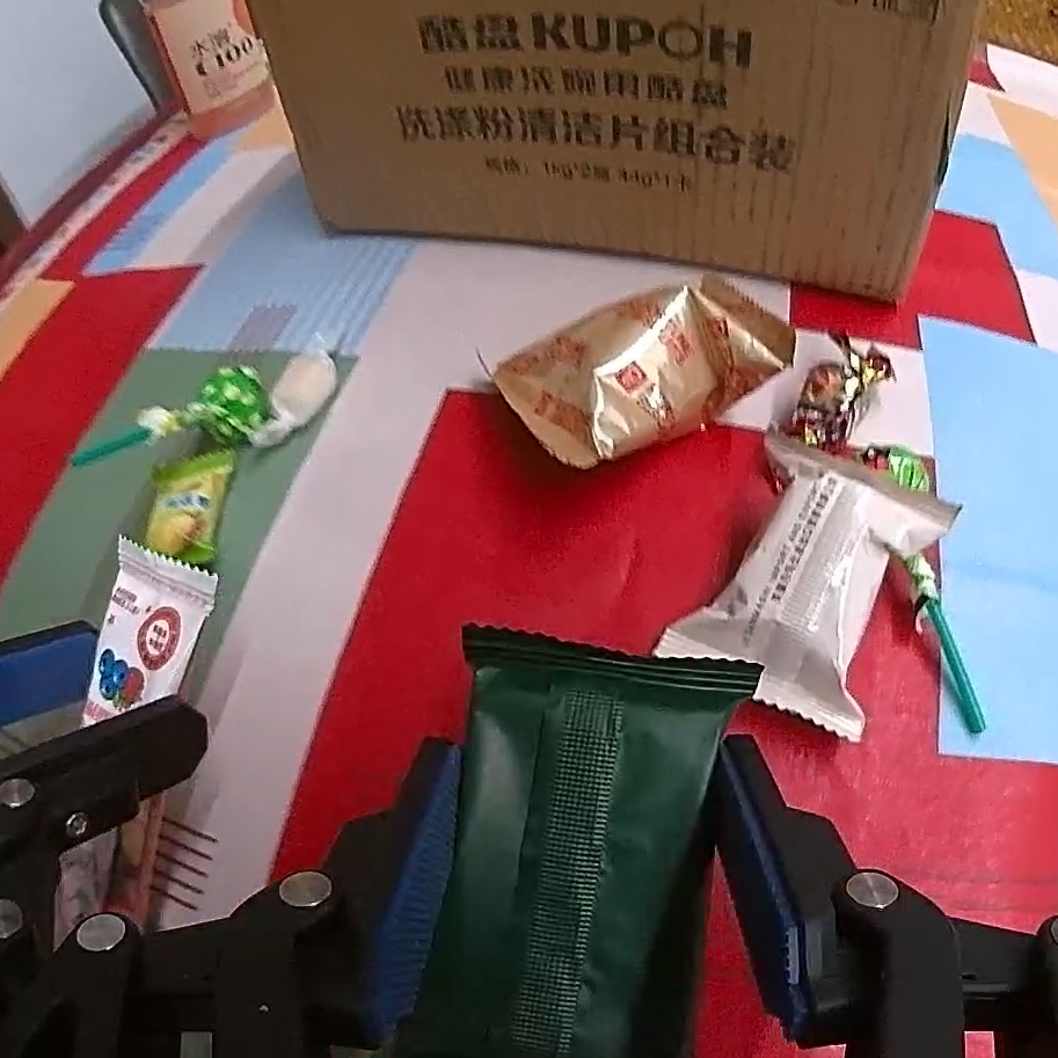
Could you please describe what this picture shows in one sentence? A robotic gripper is holding or closing around a dark green packet above a colourful patchwork-patterned surface, with assorted wrapped sweets and snacks scattered about and a cardboard box behind them.
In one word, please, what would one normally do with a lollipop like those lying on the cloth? Eating
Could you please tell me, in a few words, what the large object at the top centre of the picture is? A brown cardboard box
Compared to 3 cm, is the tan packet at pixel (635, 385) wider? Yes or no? yes
